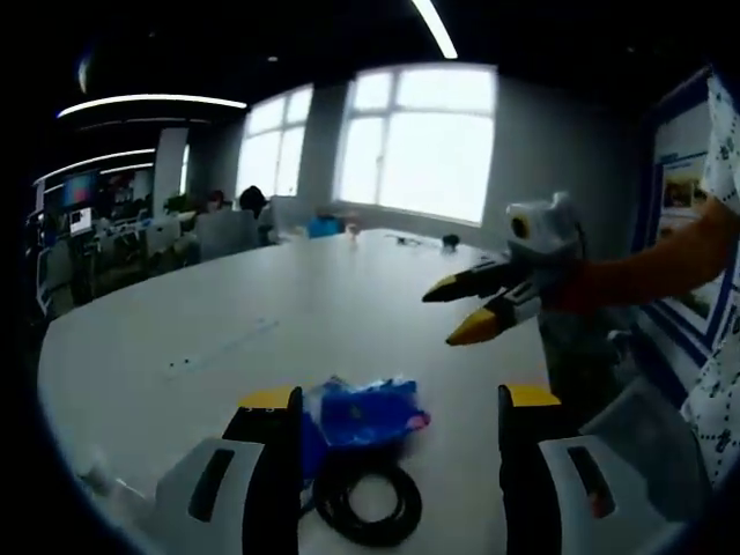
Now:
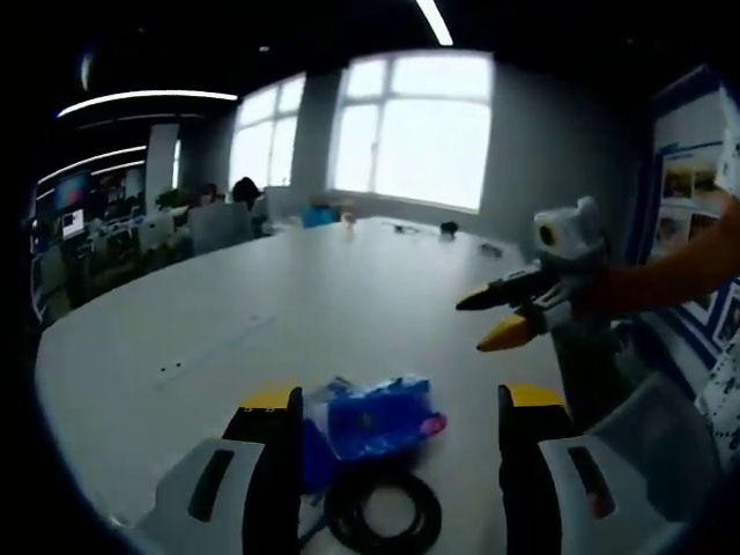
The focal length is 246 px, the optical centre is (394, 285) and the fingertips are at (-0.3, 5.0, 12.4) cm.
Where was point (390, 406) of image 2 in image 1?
[379, 403]
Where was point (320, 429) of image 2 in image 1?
[315, 420]
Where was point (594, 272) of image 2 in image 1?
[568, 267]
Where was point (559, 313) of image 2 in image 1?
[530, 309]
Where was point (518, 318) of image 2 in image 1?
[488, 313]
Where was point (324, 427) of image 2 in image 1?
[318, 417]
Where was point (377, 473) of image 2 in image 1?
[364, 462]
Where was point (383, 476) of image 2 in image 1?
[370, 466]
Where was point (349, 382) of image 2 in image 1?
[344, 381]
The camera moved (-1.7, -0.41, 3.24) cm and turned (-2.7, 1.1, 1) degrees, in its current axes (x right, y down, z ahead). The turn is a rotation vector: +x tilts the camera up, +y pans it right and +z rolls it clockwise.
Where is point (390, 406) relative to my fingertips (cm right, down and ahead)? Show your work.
Match in image 1: (379, 403)
Lens distortion: small
Corrected for the turn = (379, 403) rotated by (2.7, -1.1, -1) degrees = (377, 389)
Parallax in y = 389 - 406 = -17 px
Pixels from centre = 389 - 285 = 104 px
Depth = (focal length * move down - pixels from centre * move ahead) / parallax = (246 * (-0.41) - 104 * 3.24) / (-17) = (-100.86 - 336.96) / (-17) = -437.82 / (-17) = 25.8 cm
Right of the camera ≈ -0.4 cm
Down from the camera ≈ 13.9 cm
Offset = (right, down, depth) - fingertips = (-0.4, 13.9, 25.8) - (-0.3, 5.0, 12.4) = (-0.1, 8.9, 13.4) cm
Is that point where the fingertips would close? no
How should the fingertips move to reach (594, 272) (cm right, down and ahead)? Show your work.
Match in image 1: (568, 267)
Lens distortion: too large to triangulate
Estimated depth ≈ 20.2 cm
Right of the camera ≈ 22.0 cm
Down from the camera ≈ -1.4 cm
Offset = (right, down, depth) - fingertips = (22.0, -1.4, 20.2) - (-0.3, 5.0, 12.4) = (22.3, -6.4, 7.8) cm
Is that point where the fingertips would close? no
